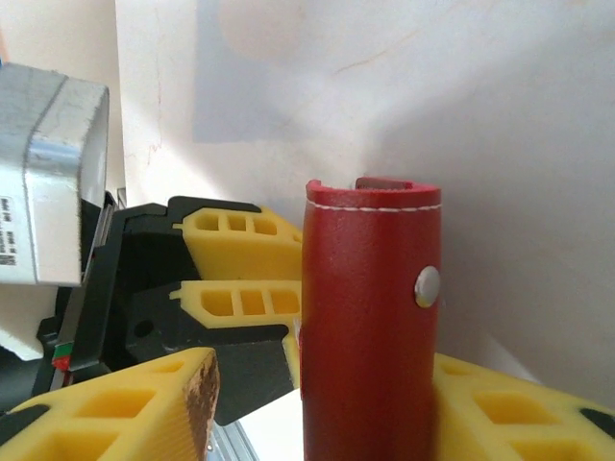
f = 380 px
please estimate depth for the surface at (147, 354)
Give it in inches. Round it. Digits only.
4
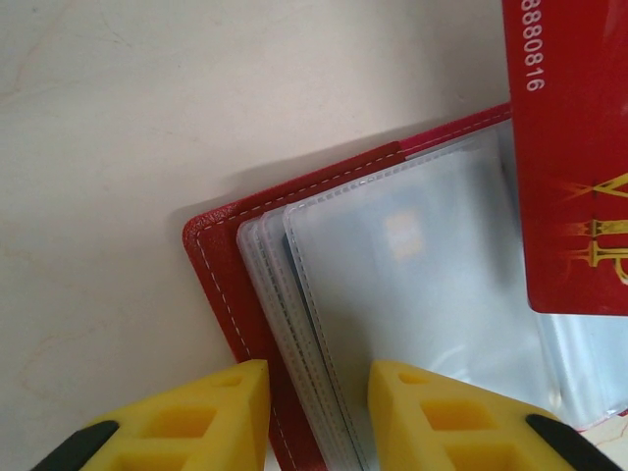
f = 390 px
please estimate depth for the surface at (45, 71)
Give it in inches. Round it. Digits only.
3
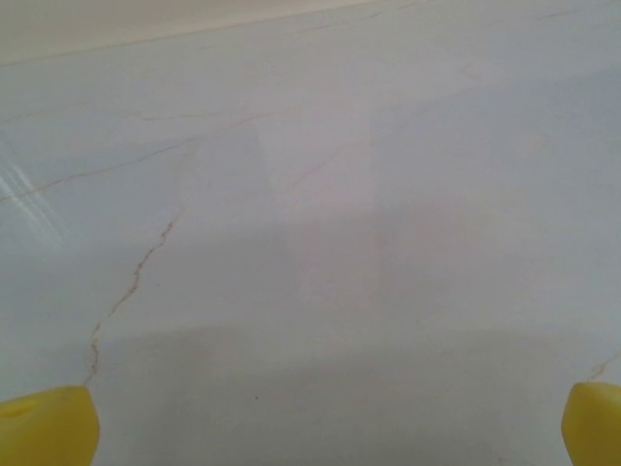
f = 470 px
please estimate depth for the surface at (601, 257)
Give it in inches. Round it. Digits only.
7
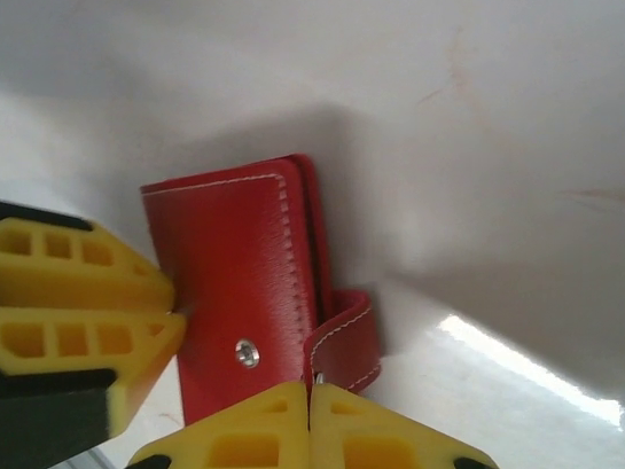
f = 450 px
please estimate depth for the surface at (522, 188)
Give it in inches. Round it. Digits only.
4
